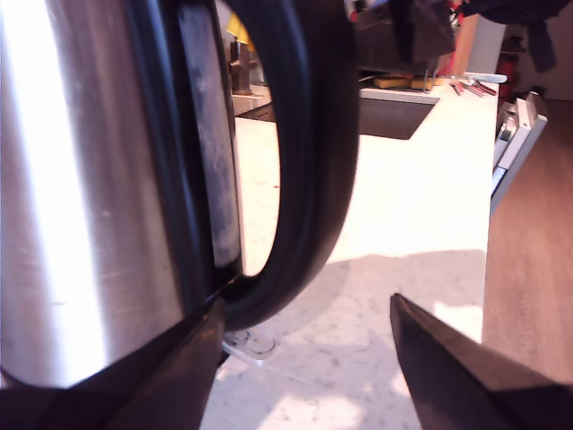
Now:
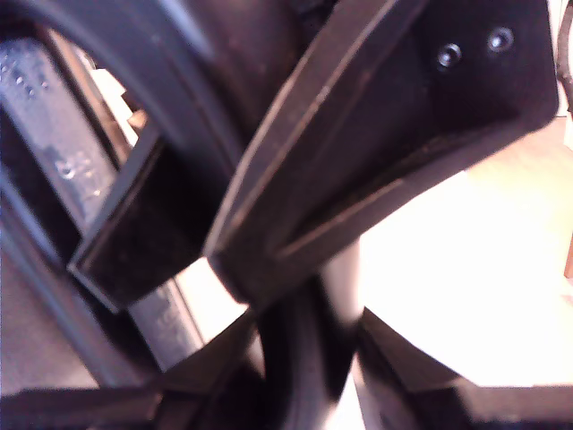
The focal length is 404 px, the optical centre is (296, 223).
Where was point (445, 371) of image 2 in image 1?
on the gripper
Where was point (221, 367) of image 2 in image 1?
on the gripper
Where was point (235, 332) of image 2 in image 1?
on the gripper
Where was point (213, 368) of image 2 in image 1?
on the gripper
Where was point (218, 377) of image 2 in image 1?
on the gripper
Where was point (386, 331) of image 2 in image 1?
on the gripper
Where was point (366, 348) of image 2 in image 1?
on the gripper
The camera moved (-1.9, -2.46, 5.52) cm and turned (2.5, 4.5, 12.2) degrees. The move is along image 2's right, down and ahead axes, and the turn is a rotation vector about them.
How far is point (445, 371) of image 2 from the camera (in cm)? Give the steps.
Same point in image 1: it moves with the camera, so can't triangulate
Depth by eye: about 8.5 cm
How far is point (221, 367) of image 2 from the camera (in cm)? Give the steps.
Same point in image 1: it moves with the camera, so can't triangulate
Depth by eye: about 8.7 cm
